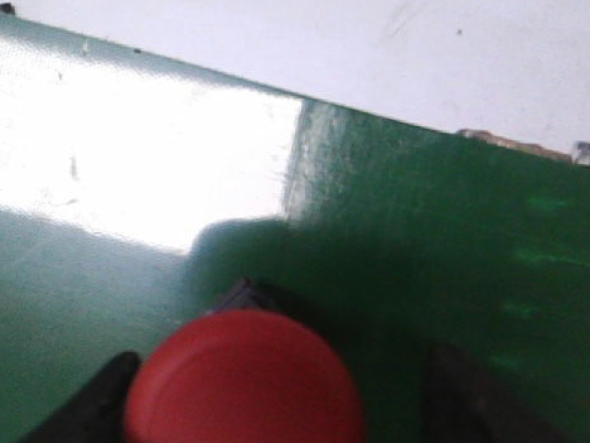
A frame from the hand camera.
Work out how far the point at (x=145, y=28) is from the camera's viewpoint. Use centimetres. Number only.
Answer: 24.8
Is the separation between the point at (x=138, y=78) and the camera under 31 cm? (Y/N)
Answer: Y
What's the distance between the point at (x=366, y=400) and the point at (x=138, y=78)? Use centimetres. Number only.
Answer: 11.2
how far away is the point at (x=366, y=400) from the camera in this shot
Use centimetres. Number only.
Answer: 17.5
